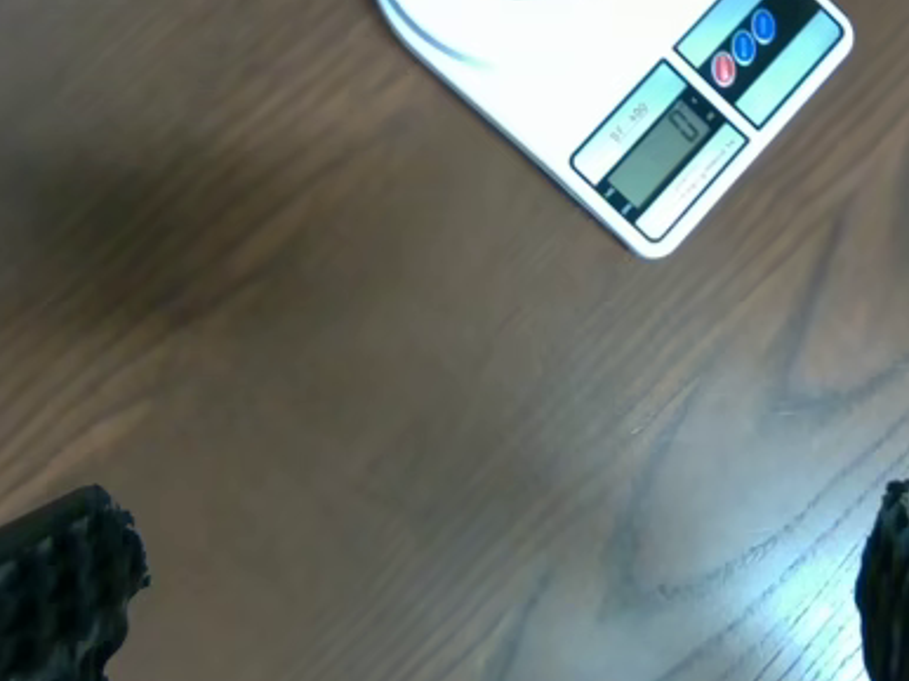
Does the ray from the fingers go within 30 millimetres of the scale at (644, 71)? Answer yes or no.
no
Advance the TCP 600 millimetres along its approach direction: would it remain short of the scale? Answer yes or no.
no
